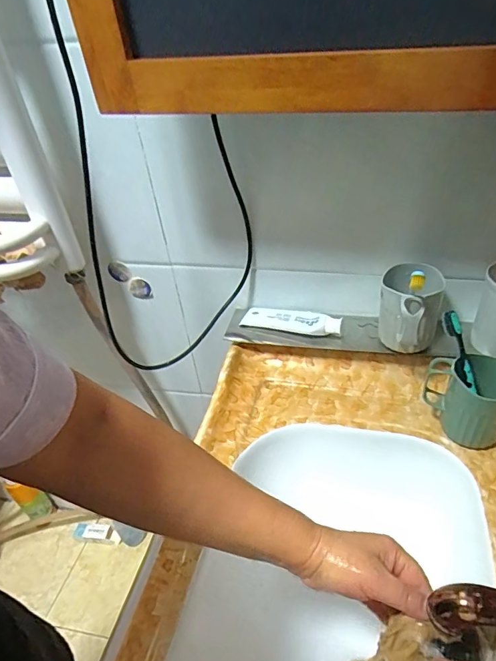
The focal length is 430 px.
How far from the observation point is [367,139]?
0.50 metres

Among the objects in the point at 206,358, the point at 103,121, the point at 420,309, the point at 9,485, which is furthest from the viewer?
the point at 9,485

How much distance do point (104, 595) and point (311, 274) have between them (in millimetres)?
1135

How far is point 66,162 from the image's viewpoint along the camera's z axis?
0.68 metres

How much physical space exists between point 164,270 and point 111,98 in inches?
12.39

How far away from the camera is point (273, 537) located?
35.2 centimetres

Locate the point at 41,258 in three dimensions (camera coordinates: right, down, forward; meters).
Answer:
(-0.301, -0.103, 0.668)

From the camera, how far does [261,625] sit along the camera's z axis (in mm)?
546

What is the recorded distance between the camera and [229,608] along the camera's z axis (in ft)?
1.85

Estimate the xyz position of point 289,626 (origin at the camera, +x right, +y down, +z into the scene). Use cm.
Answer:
(5.4, 39.2, 54.1)

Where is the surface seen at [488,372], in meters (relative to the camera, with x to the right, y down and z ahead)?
(0.312, 0.054, 0.536)

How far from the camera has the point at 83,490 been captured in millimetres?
345

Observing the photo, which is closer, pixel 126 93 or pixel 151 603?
pixel 151 603

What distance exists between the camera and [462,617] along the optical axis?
0.27m

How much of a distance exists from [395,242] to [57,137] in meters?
0.52

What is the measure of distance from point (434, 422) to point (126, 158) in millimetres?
595

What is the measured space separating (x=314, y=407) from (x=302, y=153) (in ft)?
1.18

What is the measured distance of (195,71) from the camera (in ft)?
1.46

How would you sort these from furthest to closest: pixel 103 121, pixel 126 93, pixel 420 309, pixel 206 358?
pixel 206 358 → pixel 103 121 → pixel 420 309 → pixel 126 93

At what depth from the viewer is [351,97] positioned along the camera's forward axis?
42.9 cm

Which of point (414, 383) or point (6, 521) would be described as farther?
point (6, 521)

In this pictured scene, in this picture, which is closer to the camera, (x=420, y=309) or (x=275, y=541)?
(x=275, y=541)

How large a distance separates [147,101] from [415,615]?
0.54m
